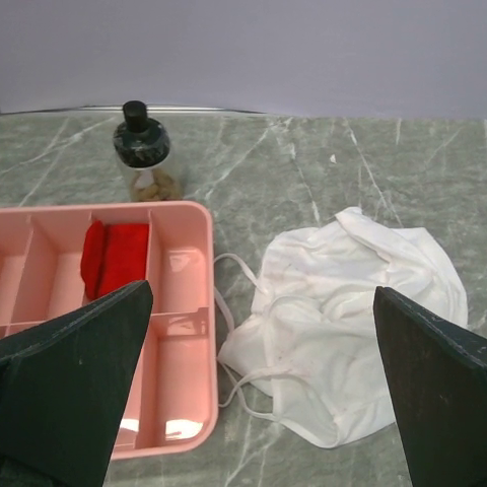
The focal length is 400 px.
how far in front of the tool tip is the pink tray at <20, 299>, along the approach
[A] 22.7 cm [B] 11.1 cm [C] 46.5 cm
Answer: B
Could you estimate how far the black-capped bottle at <140, 139> is from the fingertips of the gripper?
[A] 72.9 cm [B] 48.8 cm [C] 32.6 cm [D] 109.0 cm
Answer: C
Is the pink tray at <20, 299> further left than the gripper is?
[A] Yes [B] No
Answer: A
